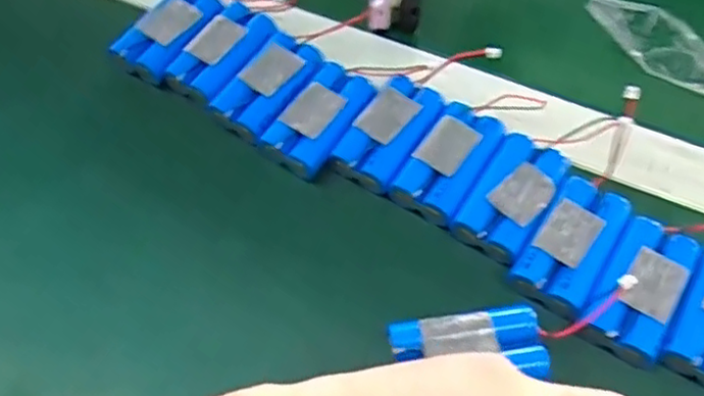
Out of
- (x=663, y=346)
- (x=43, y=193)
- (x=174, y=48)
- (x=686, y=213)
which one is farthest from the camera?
(x=43, y=193)

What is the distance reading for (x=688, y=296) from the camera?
1.035 feet

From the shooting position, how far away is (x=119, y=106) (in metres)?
0.487

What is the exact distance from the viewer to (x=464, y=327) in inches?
12.00

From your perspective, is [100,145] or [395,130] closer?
[395,130]

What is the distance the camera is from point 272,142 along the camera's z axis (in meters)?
0.356

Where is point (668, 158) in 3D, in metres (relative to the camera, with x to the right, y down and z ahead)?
(0.171, -0.021, 0.375)

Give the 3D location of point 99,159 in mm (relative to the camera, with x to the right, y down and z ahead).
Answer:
(-183, -28, 503)

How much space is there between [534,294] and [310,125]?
0.459 feet

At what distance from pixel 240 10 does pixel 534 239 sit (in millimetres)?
215

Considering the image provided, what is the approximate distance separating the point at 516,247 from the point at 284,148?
126 mm

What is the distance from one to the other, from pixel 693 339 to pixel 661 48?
0.192m

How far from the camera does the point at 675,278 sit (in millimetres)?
318

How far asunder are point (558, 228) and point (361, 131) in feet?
0.361

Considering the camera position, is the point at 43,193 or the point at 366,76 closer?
the point at 366,76

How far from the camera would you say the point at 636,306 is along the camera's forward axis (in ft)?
1.022

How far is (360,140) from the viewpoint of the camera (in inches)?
14.19

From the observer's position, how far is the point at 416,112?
1.199 ft

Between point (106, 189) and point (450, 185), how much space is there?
0.285 m

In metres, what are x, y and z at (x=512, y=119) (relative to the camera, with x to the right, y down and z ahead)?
(0.091, -0.044, 0.393)

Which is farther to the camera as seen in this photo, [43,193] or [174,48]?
[43,193]

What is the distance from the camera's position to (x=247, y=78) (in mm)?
378

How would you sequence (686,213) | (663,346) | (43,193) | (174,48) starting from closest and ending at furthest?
(663,346) → (686,213) → (174,48) → (43,193)
